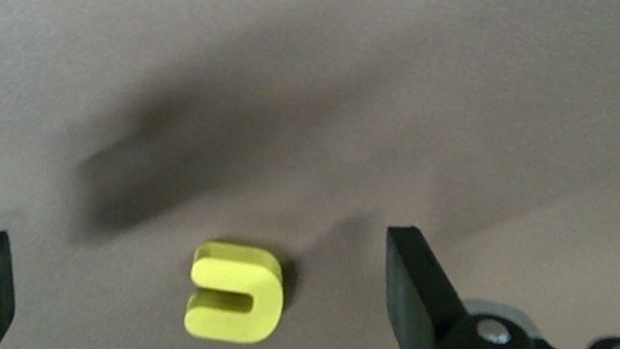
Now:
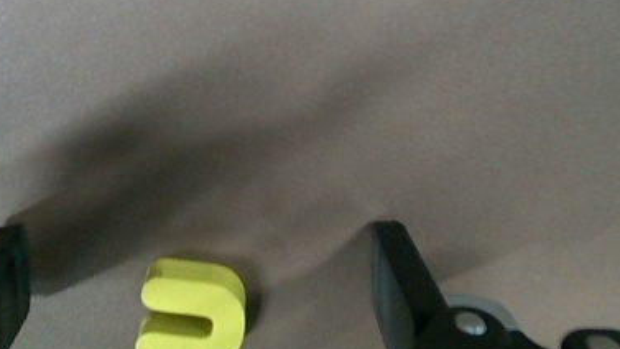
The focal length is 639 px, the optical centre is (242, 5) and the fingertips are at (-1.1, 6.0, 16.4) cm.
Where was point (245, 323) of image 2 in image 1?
[283, 298]
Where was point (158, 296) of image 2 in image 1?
[205, 274]
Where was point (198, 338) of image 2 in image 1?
[240, 313]
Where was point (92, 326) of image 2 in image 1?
[145, 301]
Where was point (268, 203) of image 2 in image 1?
[301, 187]
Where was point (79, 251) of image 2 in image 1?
[134, 230]
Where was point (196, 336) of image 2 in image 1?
[239, 311]
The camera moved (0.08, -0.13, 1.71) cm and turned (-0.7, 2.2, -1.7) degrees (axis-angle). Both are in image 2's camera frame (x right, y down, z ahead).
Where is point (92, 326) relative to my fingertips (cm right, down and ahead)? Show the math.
In image 1: (145, 301)
Lens distortion: small
Without the rotation = (145, 301) rotated by (0.7, -2.2, 1.7) degrees = (112, 290)
Shift in y = 290 - 326 = -36 px
Pixels from centre = 290 - 5 = 285 px
Depth = (focal length * move down - pixels from centre * move ahead) / shift = (639 * (-0.13) - 285 * 1.71) / (-36) = (-83.07 - 487.35) / (-36) = -570.42 / (-36) = 15.8 cm
Right of the camera = (x - centre x) * depth / focal length = (92 - 242) * 15.8 / 639 = -3.7 cm
Down from the camera = (y - centre y) * depth / focal length = (326 - 5) * 15.8 / 639 = 7.9 cm
Offset = (right, down, depth) - fingertips = (-3.7, 7.9, 15.8) - (-1.1, 6.0, 16.4) = (-2.6, 1.9, -0.6) cm
Would closing now pinch that exact spot? no
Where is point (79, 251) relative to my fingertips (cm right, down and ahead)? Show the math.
In image 1: (134, 230)
Lens distortion: small
Without the rotation = (134, 230) rotated by (0.7, -2.2, 1.7) degrees = (103, 219)
Shift in y = 219 - 251 = -32 px
Pixels from centre = 219 - 5 = 214 px
Depth = (focal length * move down - pixels from centre * move ahead) / shift = (639 * (-0.13) - 214 * 1.71) / (-32) = (-83.07 - 365.94) / (-32) = -449.01 / (-32) = 14.0 cm
Right of the camera = (x - centre x) * depth / focal length = (79 - 242) * 14.0 / 639 = -3.6 cm
Down from the camera = (y - centre y) * depth / focal length = (251 - 5) * 14.0 / 639 = 5.4 cm
Offset = (right, down, depth) - fingertips = (-3.6, 5.4, 14.0) - (-1.1, 6.0, 16.4) = (-2.5, -0.6, -2.4) cm
Would closing now pinch that exact spot? maybe
